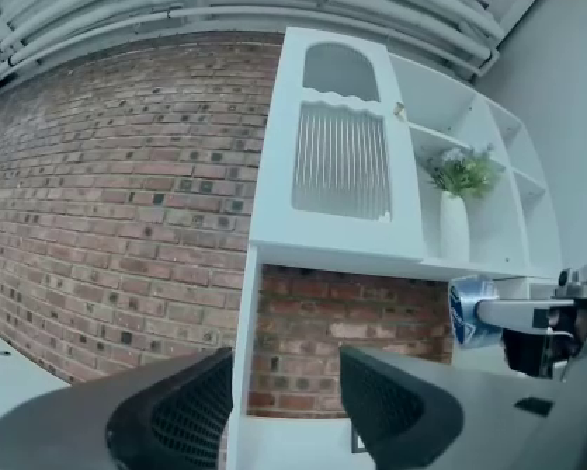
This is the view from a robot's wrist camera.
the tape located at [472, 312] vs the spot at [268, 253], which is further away the spot at [268, 253]
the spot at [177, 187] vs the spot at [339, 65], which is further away the spot at [177, 187]
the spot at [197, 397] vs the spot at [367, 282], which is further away the spot at [367, 282]
